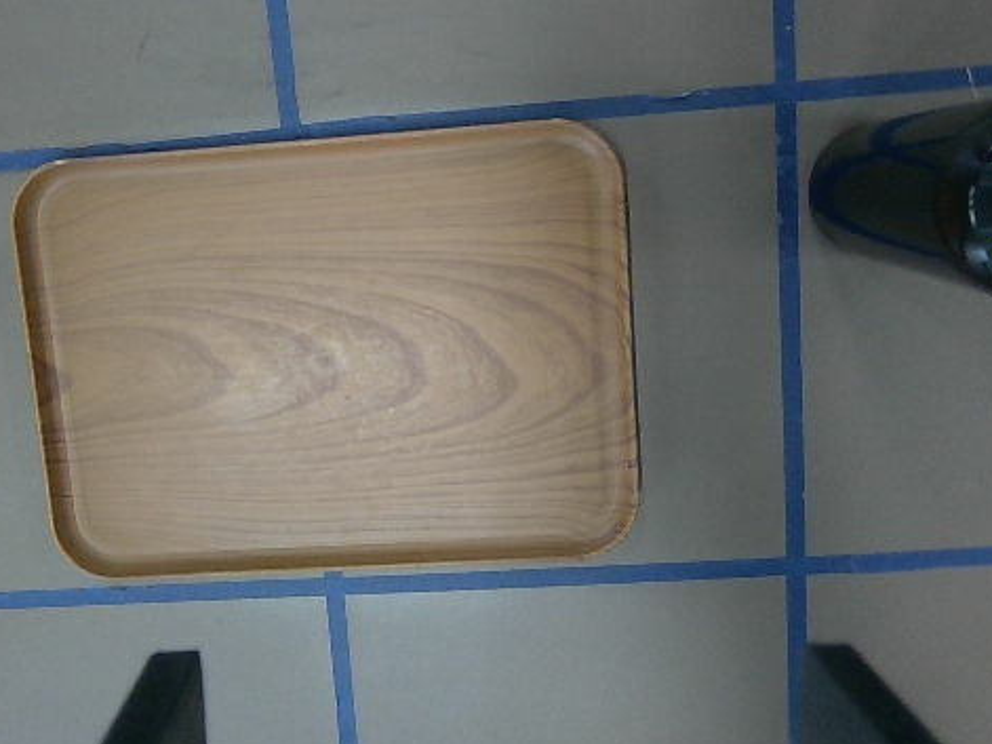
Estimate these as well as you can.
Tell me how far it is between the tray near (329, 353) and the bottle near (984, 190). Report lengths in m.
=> 0.304
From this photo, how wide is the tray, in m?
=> 0.312
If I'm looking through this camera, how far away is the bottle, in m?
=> 0.321
